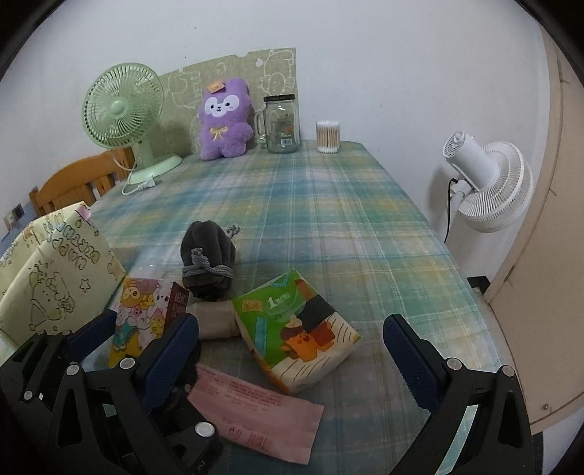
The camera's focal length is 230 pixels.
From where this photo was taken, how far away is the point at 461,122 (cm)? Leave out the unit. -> 47.0
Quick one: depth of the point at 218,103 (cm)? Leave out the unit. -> 44.5
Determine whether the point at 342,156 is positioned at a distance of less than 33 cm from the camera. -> Nope
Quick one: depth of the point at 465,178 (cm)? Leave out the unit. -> 43.5
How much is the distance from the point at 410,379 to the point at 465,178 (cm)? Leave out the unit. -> 59.9
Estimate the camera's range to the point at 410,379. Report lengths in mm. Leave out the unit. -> 74
